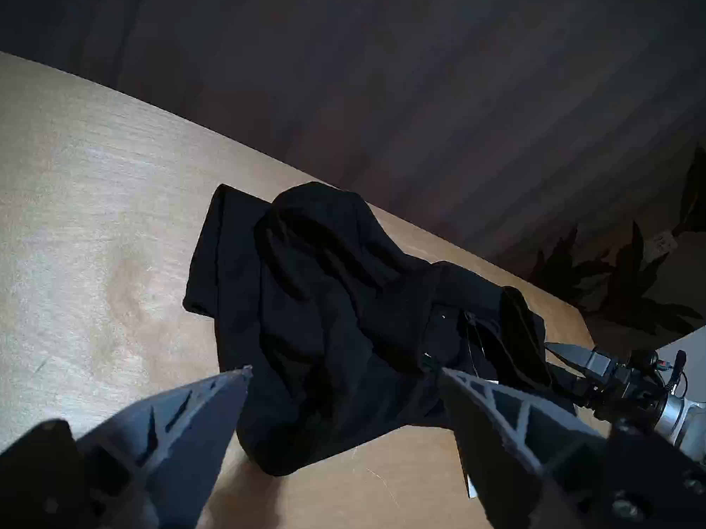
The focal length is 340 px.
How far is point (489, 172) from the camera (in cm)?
110.0
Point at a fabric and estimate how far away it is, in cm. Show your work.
Pixel: (309, 276)
Opposite edges: (324, 185), (397, 427)
Apparent size = √((397 - 324)² + (427 - 185)²) = 253 px
True size ≈ 20.3 cm
Depth = focal length · true size / apparent size = 340 · 20.3 / 253 = 27.3 cm
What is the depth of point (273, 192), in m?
0.327
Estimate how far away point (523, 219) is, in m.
1.297
